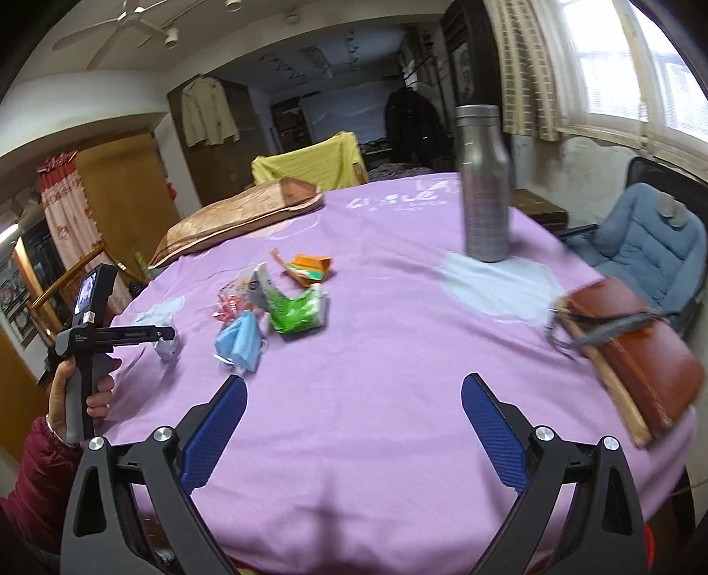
The distance between the lens and pixel <254, 321> is 298 mm.
In this image, the depth of pixel <482, 504> is roughly 116 mm.
Checking pixel <271, 216> against pixel <324, 423>, the one with less depth is pixel <324, 423>.
A string stretched from pixel <324, 423> to pixel <430, 81> would measure 2983 mm.
Seen from the camera, pixel <217, 230> lies at a depth of 716 mm.
Comparing how far pixel <380, 342> and pixel <430, 81> are from the camera, the nearer is pixel <380, 342>.
